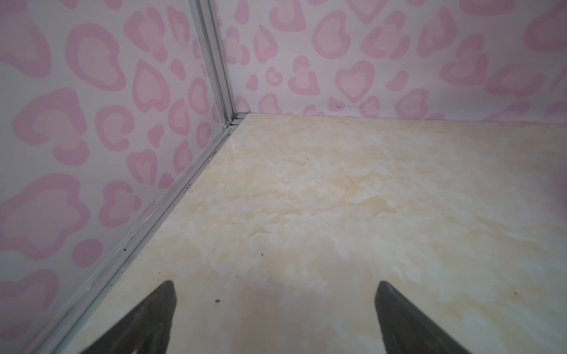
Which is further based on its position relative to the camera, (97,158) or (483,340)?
(97,158)

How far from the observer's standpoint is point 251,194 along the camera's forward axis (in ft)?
0.95

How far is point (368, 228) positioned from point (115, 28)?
1.314 ft

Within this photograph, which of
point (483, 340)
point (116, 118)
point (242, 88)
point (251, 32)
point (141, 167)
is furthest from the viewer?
point (242, 88)

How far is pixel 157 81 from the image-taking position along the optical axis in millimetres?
332

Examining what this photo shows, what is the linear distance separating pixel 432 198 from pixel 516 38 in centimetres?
28.9

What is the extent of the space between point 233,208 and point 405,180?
0.24 metres

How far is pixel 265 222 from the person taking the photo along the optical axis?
0.25 m

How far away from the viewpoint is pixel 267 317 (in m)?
0.18

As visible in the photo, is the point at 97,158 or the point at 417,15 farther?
the point at 417,15

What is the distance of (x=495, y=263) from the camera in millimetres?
203

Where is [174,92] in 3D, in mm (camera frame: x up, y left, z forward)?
(146, 201, 370)

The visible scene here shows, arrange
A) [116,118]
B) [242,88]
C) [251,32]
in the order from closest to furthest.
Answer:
[116,118] < [251,32] < [242,88]

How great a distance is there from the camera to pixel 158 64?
0.33m

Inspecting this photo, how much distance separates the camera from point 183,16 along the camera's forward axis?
366 millimetres

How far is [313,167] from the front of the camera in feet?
1.06

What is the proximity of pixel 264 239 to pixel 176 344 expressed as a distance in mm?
115

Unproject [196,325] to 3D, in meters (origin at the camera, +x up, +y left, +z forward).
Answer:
(-0.123, 0.077, 0.179)

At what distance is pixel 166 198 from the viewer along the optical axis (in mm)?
364

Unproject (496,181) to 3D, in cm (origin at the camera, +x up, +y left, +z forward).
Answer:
(-0.6, -27.0, 27.6)

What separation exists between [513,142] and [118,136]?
58.5cm

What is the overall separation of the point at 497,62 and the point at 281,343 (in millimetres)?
497

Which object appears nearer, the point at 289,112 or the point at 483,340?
the point at 483,340
